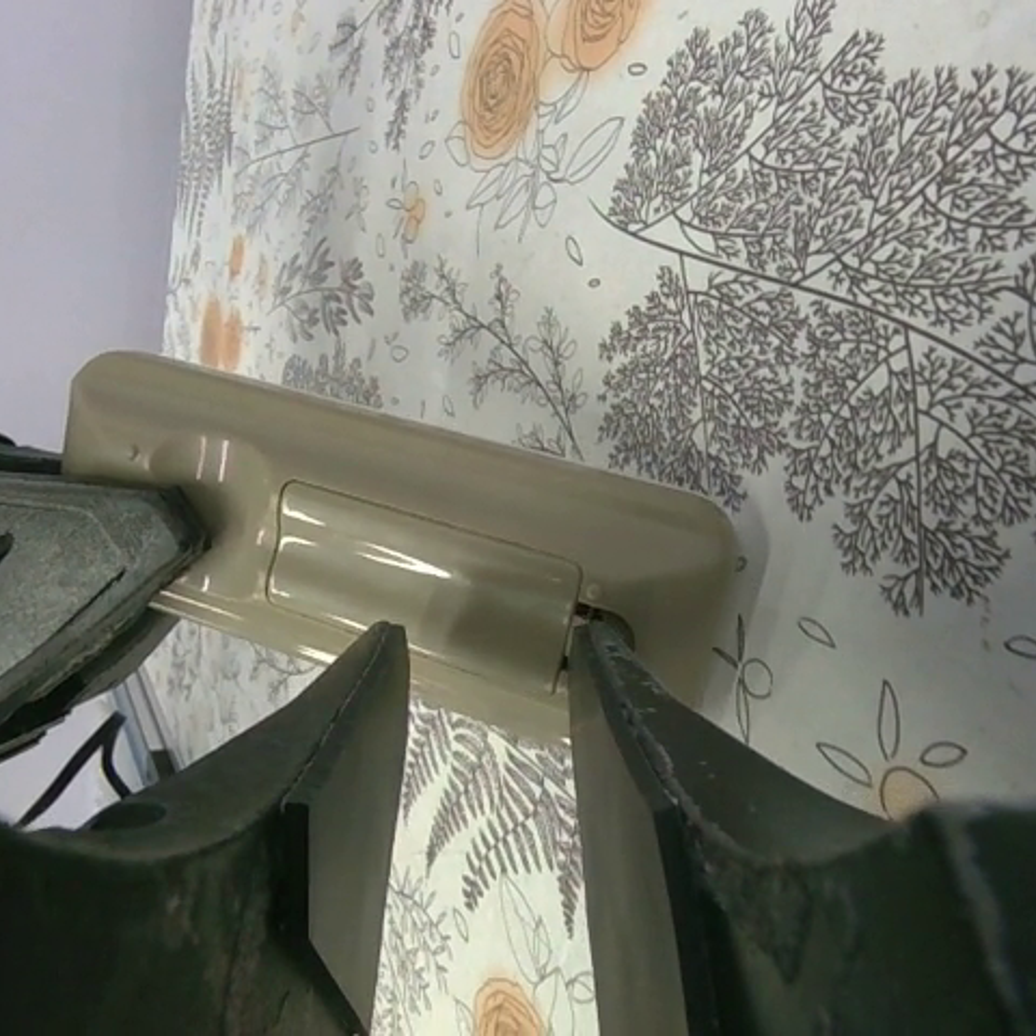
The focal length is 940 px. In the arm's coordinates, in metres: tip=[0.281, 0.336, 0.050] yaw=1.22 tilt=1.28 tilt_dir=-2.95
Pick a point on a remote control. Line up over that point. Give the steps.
Remote control: at (428, 551)
Going straight down, the gripper lands at: (494, 643)
Gap right in the picture: about -0.006 m
Gap up in the picture: about 0.015 m
Picture right, in the arm's axes = (cos(yaw), sin(yaw)) = (cos(1.22), sin(1.22)) = (0.344, 0.939)
Picture up, in the arm's axes = (-sin(yaw), cos(yaw)) = (-0.939, 0.344)
Move = gap right * picture right + gap up * picture up = -0.006 * (0.344, 0.939) + 0.015 * (-0.939, 0.344) = (-0.016, 0.000) m
New position = tip + move = (0.281, 0.336) + (-0.016, 0.000) = (0.265, 0.336) m
Distance to move = sqrt((-0.016)^2 + 0.000^2) = 0.016 m
Lined up to begin with (within 0.02 m)? 0.016 < 0.02, so yes
